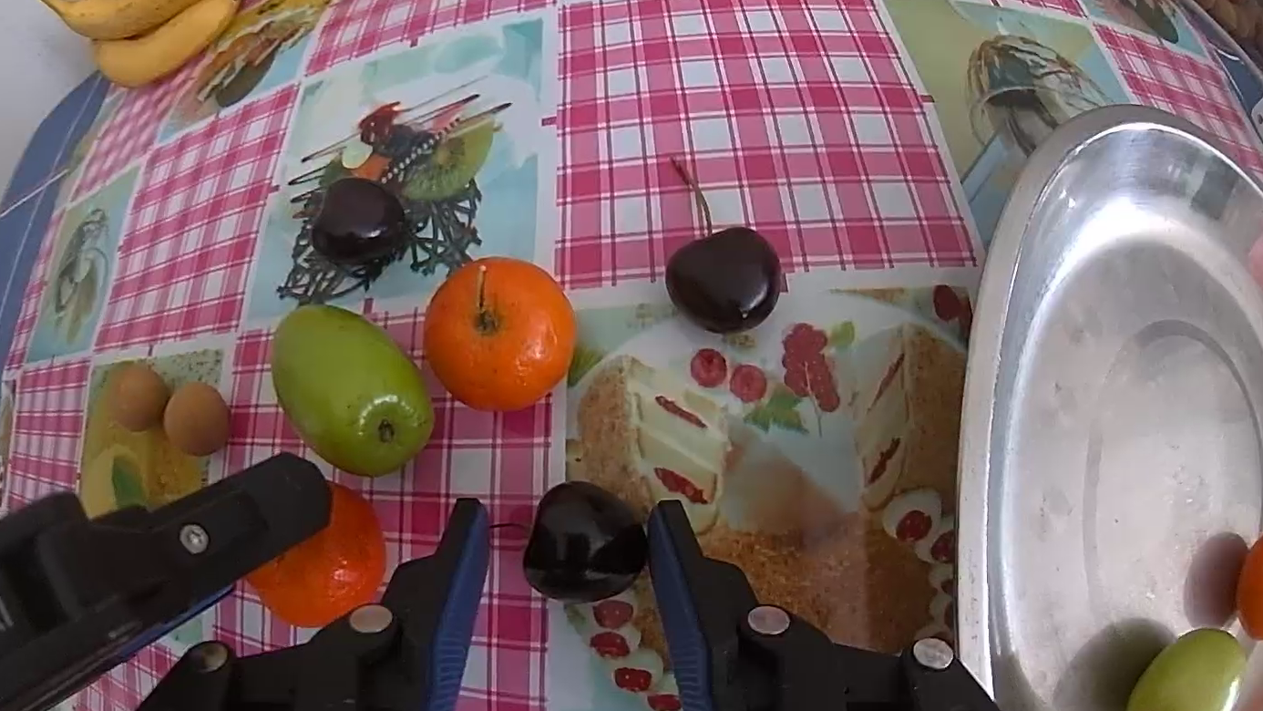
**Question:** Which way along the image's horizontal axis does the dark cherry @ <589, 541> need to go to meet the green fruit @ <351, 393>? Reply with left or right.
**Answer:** left

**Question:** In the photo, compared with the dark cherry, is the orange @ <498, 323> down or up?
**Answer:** up

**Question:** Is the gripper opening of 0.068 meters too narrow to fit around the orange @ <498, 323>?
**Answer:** nope

